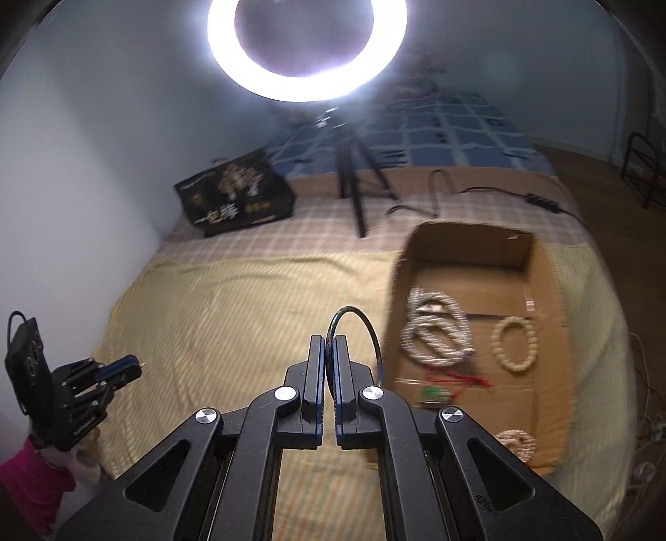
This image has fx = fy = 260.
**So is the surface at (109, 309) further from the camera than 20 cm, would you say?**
Yep.

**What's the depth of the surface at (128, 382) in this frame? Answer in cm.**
The surface at (128, 382) is at a depth of 18.6 cm.

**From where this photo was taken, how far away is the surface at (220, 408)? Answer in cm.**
The camera is separated from the surface at (220, 408) by 27.0 cm.

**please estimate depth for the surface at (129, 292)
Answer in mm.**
In camera coordinates, the surface at (129, 292) has a depth of 486 mm.

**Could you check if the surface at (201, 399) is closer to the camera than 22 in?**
Yep.

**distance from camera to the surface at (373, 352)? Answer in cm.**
The distance between the lens and the surface at (373, 352) is 26.9 cm.

